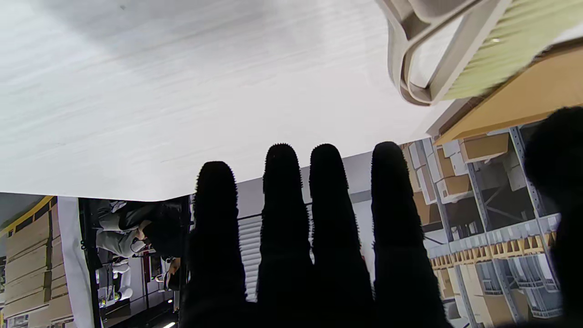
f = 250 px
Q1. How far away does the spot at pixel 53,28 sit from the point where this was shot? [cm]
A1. 13.0 cm.

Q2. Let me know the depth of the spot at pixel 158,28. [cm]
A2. 14.5 cm.

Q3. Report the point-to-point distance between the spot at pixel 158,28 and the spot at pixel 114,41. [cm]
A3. 2.9 cm.

